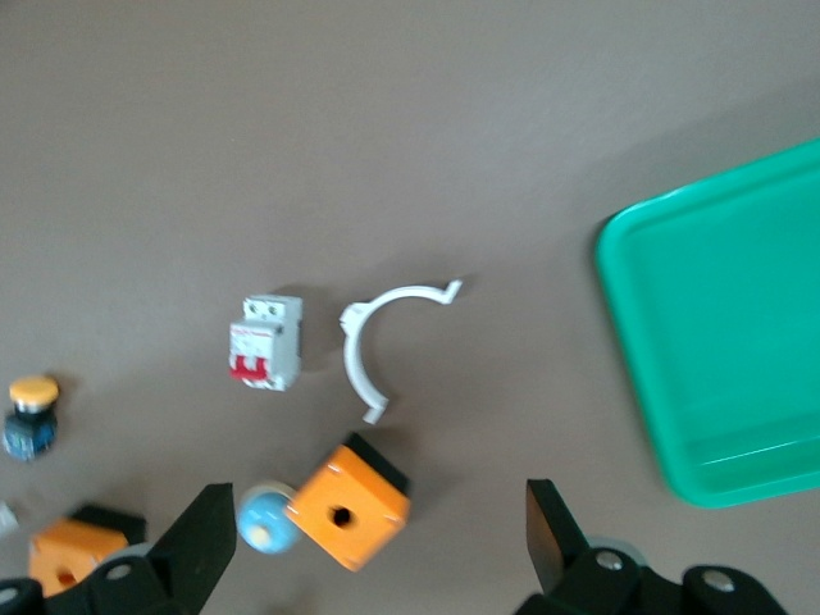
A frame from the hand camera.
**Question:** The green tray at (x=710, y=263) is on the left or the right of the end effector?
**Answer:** right

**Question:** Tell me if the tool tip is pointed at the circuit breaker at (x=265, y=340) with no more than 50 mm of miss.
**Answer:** no

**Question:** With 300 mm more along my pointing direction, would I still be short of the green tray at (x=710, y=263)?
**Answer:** no

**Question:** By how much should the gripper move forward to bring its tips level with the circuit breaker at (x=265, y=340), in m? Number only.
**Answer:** 0.245

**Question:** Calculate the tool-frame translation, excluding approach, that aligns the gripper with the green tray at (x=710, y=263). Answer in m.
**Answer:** 0.253 to the right, then 0.069 up

